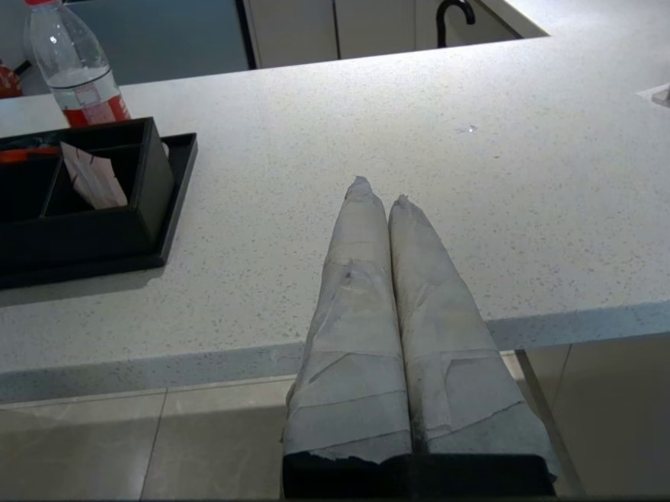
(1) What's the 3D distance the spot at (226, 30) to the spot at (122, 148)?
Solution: 1.536 m
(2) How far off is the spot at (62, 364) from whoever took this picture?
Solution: 0.361 m
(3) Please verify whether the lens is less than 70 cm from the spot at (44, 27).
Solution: yes
